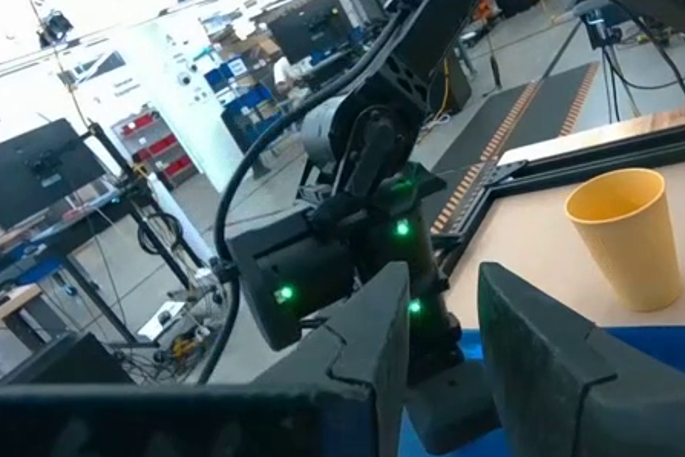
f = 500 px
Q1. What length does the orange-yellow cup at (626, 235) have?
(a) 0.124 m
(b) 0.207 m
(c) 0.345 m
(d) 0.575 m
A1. (a) 0.124 m

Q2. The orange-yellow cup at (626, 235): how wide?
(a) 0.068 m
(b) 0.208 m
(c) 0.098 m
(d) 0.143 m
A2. (a) 0.068 m

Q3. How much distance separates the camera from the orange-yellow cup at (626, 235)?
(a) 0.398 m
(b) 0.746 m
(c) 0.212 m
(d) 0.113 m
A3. (a) 0.398 m

